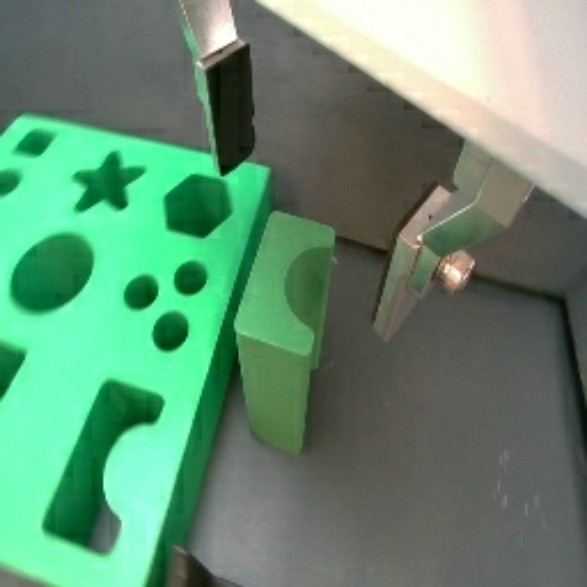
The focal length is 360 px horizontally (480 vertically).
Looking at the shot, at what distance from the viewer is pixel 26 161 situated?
0.926 ft

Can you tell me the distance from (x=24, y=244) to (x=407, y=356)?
27.8 cm

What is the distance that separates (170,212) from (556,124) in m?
0.26

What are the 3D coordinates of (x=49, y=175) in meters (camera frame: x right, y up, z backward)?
(-0.185, 0.069, -0.276)

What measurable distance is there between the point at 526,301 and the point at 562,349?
37 millimetres

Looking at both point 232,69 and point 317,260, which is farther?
point 317,260

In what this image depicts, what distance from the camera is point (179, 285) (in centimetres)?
24.2

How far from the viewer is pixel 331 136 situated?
0.971 feet

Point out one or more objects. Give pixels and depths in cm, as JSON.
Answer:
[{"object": "board", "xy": [69, 345], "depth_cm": 20.9}]

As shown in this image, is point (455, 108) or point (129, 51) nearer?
point (455, 108)

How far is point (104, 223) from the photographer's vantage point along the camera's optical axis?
254 millimetres

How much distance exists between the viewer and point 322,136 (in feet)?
0.98

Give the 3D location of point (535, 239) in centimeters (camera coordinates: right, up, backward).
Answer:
(19.5, 3.2, -27.8)

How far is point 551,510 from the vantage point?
0.718 ft

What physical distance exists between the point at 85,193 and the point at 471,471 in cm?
31.0

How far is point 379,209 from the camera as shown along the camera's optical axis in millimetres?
297

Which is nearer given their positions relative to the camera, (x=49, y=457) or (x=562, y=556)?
(x=49, y=457)

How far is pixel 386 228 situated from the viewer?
0.980 ft
